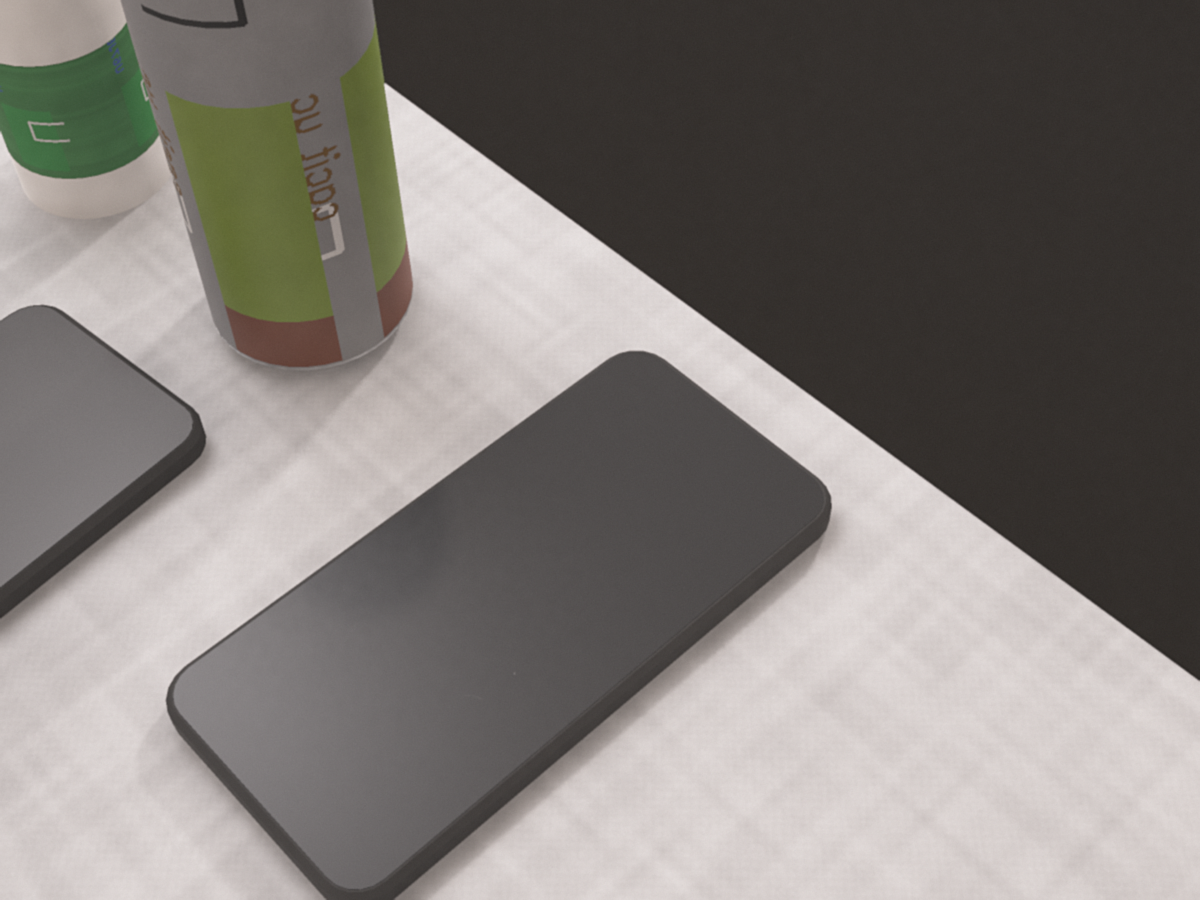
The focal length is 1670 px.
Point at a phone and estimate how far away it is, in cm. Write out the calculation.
Position in the image: (493, 623)
Edges: (251, 815), (729, 409)
Span in the image = sqrt((729 - 251)^2 + (815 - 409)^2) = 627 px
Actual span: about 14.8 cm
Distance from the camera = focal length * actual span / span in the image = 1670 * 14.8 / 627 = 39.4 cm
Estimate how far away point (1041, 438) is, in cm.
68.1
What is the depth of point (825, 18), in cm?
63.4
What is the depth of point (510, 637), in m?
0.37
